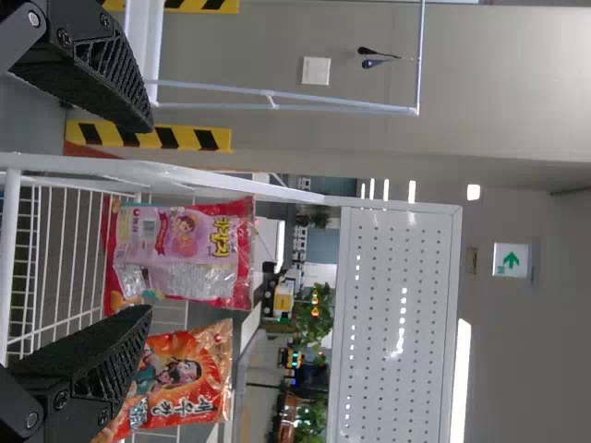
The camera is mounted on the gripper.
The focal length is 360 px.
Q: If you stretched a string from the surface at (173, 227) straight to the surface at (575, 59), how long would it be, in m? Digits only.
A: 1.85
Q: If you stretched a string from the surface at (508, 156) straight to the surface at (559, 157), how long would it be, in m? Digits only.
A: 0.21
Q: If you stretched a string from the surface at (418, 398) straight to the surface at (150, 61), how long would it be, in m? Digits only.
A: 1.53
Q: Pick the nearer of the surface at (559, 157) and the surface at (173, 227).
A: surface at (173, 227)
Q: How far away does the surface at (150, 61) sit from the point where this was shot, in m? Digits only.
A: 1.49
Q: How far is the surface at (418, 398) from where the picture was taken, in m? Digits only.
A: 0.58
